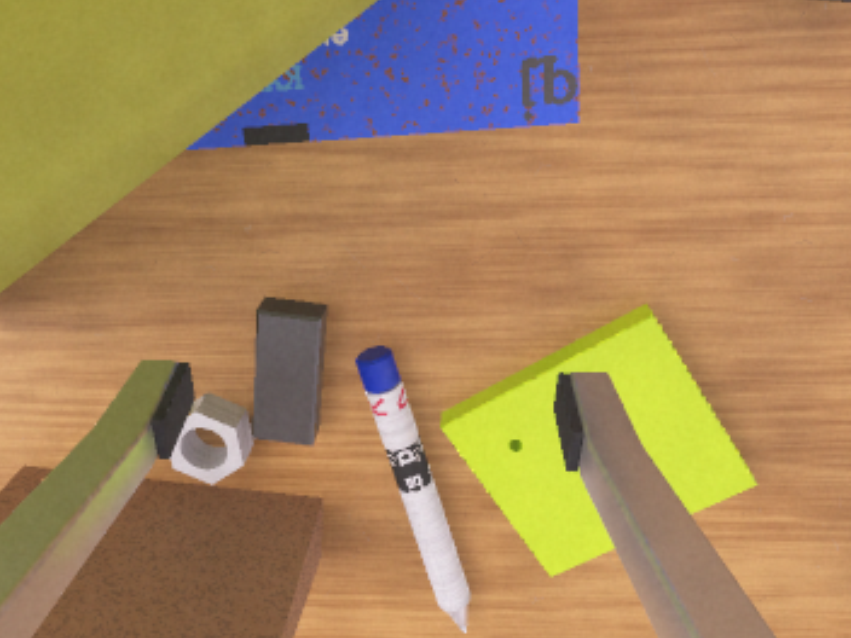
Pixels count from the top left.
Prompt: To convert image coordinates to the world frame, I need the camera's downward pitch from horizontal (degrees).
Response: 65

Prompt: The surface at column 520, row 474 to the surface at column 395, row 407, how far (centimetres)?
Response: 5.0

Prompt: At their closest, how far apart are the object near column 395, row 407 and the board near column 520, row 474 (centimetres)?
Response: 0.9

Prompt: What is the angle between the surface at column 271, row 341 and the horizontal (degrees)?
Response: 0

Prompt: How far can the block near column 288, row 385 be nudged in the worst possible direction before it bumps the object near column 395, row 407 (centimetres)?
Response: 1.1

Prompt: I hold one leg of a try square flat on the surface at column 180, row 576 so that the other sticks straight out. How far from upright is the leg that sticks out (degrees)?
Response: 90

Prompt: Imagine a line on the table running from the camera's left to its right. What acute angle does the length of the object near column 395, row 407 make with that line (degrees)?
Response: 74

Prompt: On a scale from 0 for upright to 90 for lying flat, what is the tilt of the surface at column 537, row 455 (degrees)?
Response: 90

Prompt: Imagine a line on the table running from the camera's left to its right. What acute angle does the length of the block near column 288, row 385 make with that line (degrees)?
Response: 84

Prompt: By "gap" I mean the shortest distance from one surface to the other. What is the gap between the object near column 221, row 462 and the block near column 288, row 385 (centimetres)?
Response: 0.5

